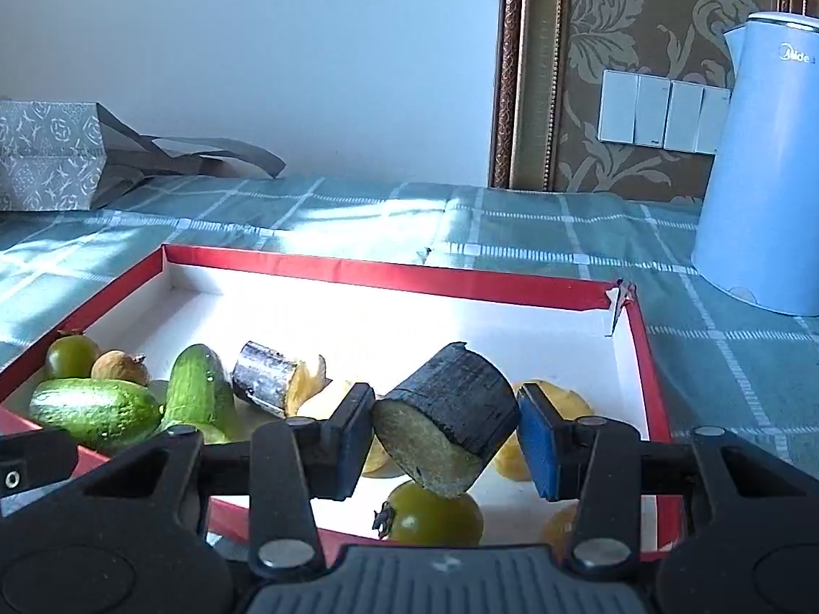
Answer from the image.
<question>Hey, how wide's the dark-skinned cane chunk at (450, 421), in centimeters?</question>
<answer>~3.5 cm</answer>
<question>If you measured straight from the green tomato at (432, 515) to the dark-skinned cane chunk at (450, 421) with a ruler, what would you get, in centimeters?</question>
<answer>~6.8 cm</answer>
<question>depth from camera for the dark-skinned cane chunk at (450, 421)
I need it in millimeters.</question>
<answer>~121 mm</answer>
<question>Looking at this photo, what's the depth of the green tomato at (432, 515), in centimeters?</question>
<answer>~16.9 cm</answer>
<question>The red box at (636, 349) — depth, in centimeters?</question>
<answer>~26.7 cm</answer>
